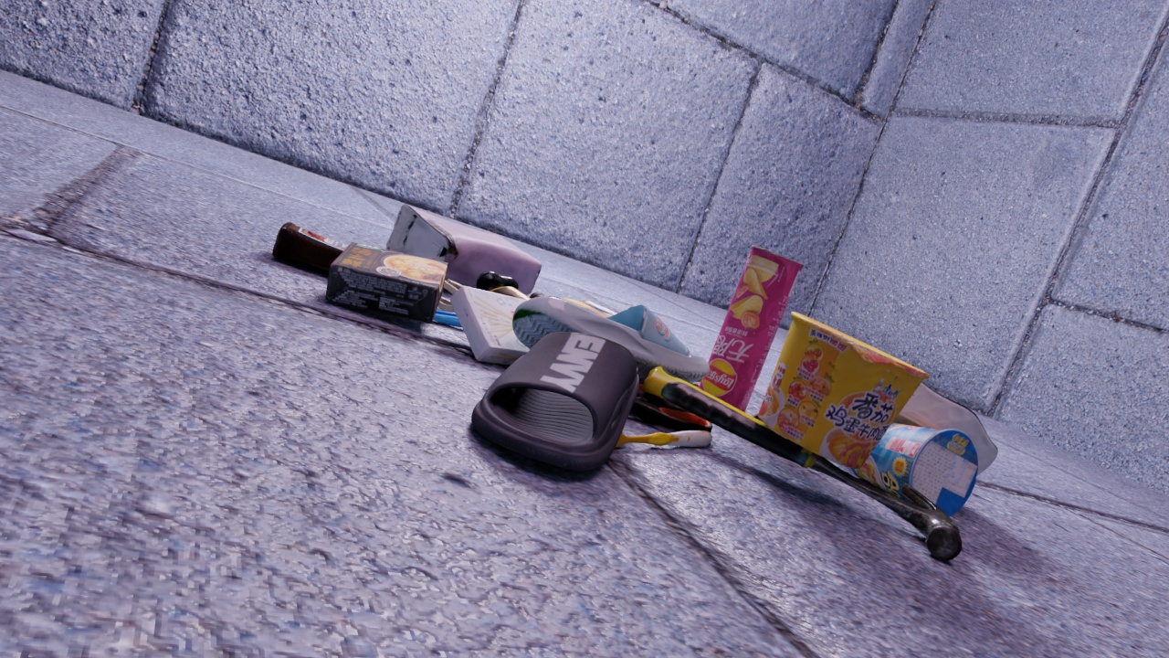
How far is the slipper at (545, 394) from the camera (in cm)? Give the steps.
Opposite edges: (488, 388), (622, 435)
Actual size across the line of sight ≈ 11.7 cm
Apparent size = sqrt((622 - 488)^2 + (435 - 388)^2) = 142 px
Focal length ≈ 840 px
Distance = focal length * actual size / apparent size = 840 * 11.7 / 142 = 69.2 cm
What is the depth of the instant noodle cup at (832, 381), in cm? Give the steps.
Opposite edges: (791, 312), (929, 376)
Actual size across the line of sight ≈ 14.6 cm
Apparent size = sqrt((929 - 791)^2 + (376 - 312)^2) = 152 px
Distance = focal length * actual size / apparent size = 840 * 14.6 / 152 = 80.7 cm
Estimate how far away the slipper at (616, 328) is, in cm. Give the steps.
Opposite edges: (514, 312), (708, 365)
Actual size across the line of sight ≈ 21.8 cm
Apparent size = sqrt((708 - 514)^2 + (365 - 312)^2) = 201 px
Distance = focal length * actual size / apparent size = 840 * 21.8 / 201 = 91.1 cm
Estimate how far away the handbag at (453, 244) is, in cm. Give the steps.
Opposite edges: (393, 229), (537, 278)
Actual size across the line of sight ≈ 23.6 cm
Apparent size = sqrt((537 - 393)^2 + (278 - 229)^2) = 152 px
Distance = focal length * actual size / apparent size = 840 * 23.6 / 152 = 130.4 cm
